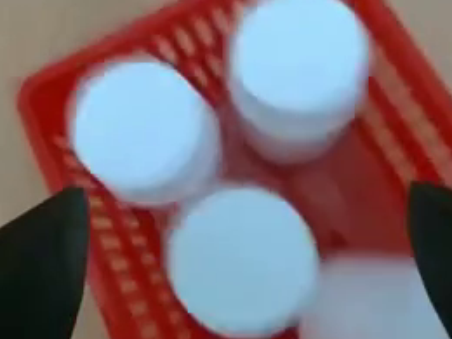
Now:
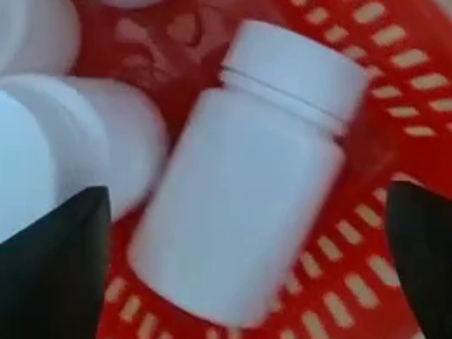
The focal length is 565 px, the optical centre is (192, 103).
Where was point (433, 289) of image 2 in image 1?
on the gripper
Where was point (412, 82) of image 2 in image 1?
out of view
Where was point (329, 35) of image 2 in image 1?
hidden
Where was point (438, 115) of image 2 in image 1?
out of view
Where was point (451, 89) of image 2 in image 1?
out of view
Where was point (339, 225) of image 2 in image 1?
out of view
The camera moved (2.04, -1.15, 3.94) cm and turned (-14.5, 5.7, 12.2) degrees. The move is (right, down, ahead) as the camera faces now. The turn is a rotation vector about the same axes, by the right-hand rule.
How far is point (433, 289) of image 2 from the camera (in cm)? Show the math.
Same point in image 1: it moves with the camera, so can't triangulate
Estimated depth ≈ 8.7 cm
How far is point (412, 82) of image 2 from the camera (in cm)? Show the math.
Same point in image 1: out of view, so can't triangulate
Estimated depth ≈ 13.0 cm
